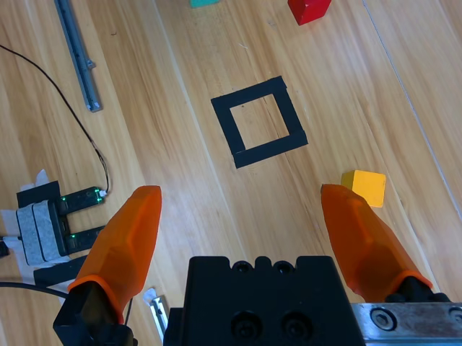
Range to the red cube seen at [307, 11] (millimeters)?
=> 373 millimeters.
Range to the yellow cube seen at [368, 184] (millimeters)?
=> 334 millimeters.
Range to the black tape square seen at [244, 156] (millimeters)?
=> 377 millimeters.
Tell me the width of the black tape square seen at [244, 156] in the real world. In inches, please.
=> 4.0 inches.
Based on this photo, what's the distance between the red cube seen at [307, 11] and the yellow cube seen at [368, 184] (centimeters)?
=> 24.1 centimeters.
